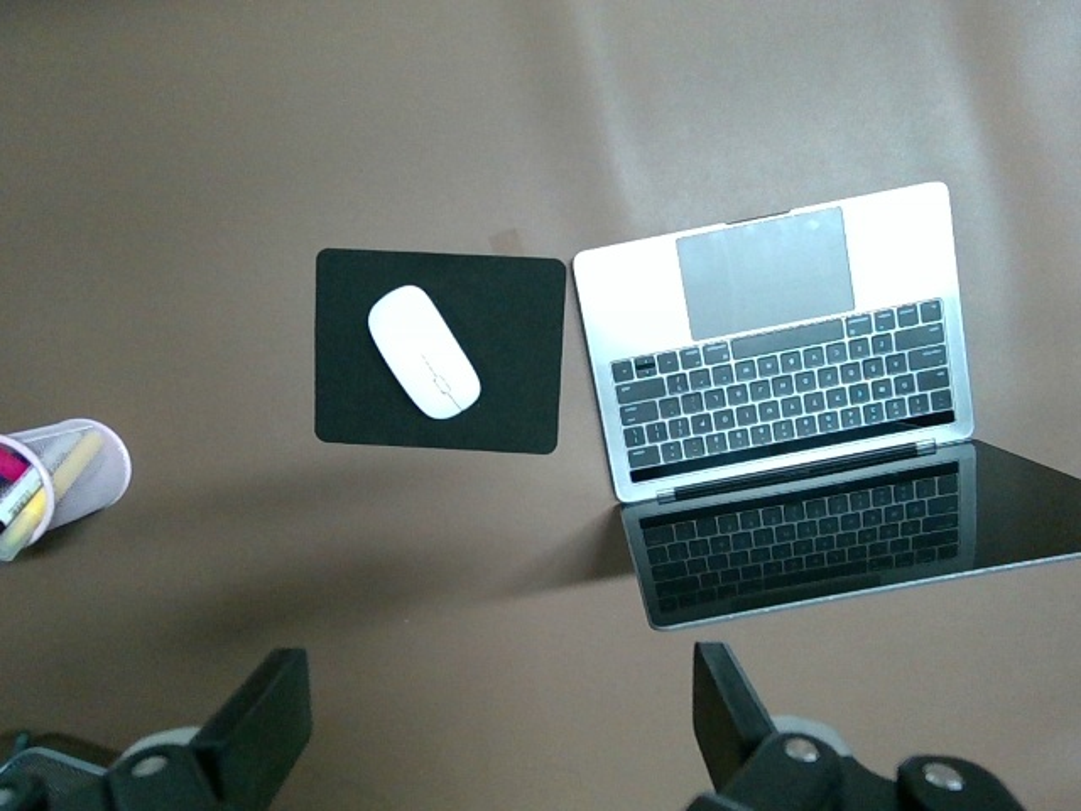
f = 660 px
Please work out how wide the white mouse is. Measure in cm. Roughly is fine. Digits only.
6
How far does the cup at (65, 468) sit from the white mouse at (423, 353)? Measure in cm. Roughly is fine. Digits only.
28
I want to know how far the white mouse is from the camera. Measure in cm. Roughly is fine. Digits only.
52
